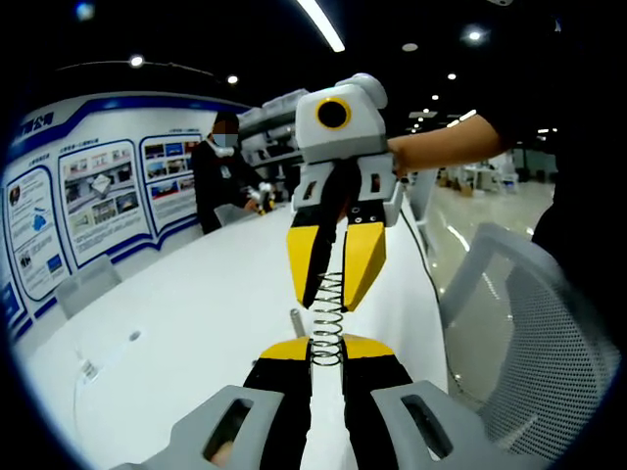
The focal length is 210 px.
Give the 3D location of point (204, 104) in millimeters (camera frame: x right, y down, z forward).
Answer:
(-1622, -1907, 2122)

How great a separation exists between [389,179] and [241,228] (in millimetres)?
1139

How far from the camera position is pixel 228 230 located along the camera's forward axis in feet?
3.869

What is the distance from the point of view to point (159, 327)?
1.116 feet

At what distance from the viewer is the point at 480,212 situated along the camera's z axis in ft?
9.491

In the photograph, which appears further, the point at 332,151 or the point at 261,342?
the point at 261,342

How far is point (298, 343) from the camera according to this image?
9.3 centimetres

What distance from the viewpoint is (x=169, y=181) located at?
71.89 inches

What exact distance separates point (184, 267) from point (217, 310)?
0.420 m

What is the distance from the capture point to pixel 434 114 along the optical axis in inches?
170.07

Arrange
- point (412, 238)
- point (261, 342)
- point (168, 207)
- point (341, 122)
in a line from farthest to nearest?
point (168, 207)
point (412, 238)
point (261, 342)
point (341, 122)

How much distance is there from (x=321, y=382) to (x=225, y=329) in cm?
21.8

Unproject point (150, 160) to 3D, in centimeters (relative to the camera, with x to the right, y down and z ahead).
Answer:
(-180.7, -85.2, 154.2)

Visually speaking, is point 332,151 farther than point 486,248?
No

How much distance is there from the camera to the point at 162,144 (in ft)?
5.414

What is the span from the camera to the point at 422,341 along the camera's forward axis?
24.7 cm

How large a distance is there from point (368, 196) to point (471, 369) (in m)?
0.266

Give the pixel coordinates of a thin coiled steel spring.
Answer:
[328, 318]
